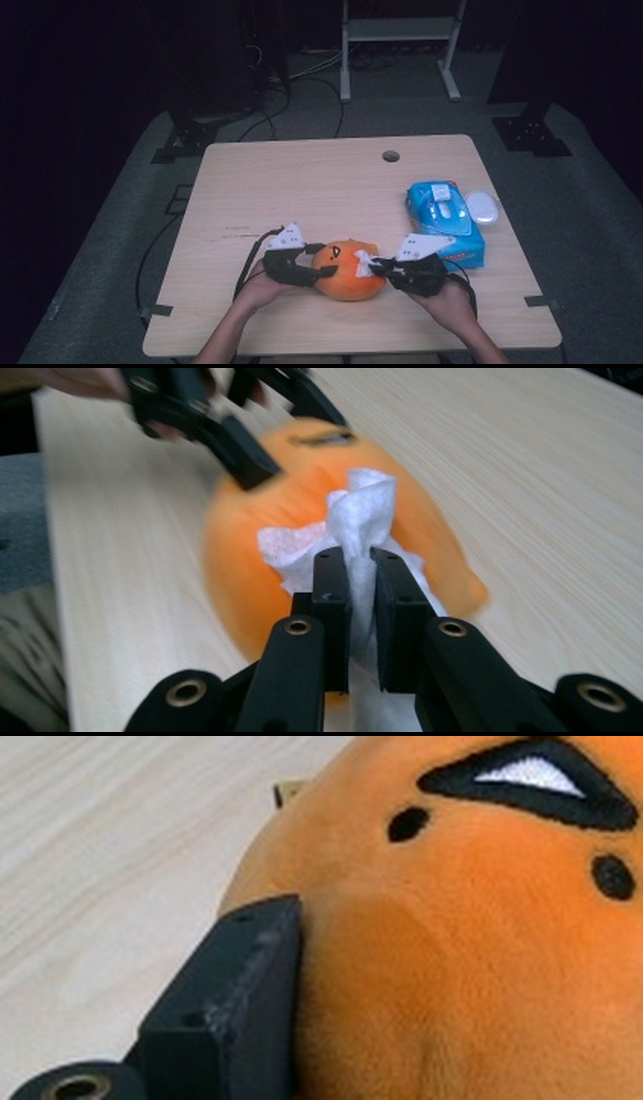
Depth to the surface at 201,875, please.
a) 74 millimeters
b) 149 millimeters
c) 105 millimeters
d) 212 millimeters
d
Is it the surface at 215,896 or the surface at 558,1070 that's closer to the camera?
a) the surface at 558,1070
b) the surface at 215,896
a
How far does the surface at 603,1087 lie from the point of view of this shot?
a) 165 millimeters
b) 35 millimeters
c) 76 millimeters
c
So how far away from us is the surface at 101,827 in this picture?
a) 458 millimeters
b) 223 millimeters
b
